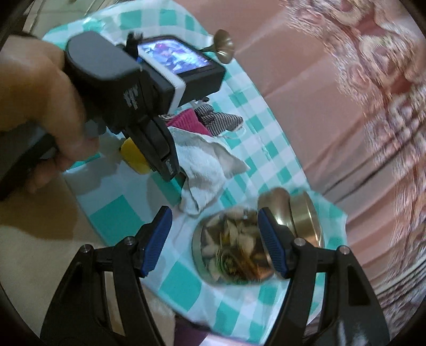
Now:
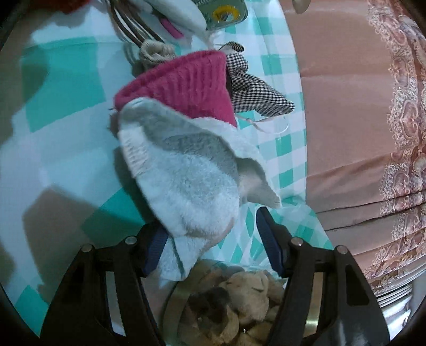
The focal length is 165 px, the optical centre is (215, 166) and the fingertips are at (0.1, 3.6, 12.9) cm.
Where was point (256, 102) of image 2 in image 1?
[222, 124]
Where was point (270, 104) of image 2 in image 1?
[230, 123]
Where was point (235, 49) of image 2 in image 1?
[204, 101]
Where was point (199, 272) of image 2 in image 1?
[209, 214]
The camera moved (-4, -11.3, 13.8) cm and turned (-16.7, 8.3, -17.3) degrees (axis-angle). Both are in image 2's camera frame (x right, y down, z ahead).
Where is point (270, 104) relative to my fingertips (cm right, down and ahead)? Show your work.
Same point in image 1: (230, 123)
Lens distortion: too large to triangulate
Depth by eye ~ 18.4 cm
Right of the camera ~ 6.7 cm
Down from the camera ~ -7.6 cm
Offset = (right, down, depth) - fingertips = (6.7, -7.6, 18.4) - (0.1, 3.6, 12.9) = (6.6, -11.2, 5.5) cm
Would the fingertips close on that exact spot? no
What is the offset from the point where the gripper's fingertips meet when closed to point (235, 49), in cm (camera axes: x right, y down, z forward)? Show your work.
Same point in image 1: (204, 101)
Lens distortion: too large to triangulate
Depth by eye ~ 18.4 cm
Right of the camera ~ 2.8 cm
Down from the camera ~ -16.2 cm
Offset = (right, down, depth) - fingertips = (2.8, -16.2, 18.4) - (0.1, 3.6, 12.9) = (2.7, -19.8, 5.5) cm
Would the fingertips close on that exact spot? no
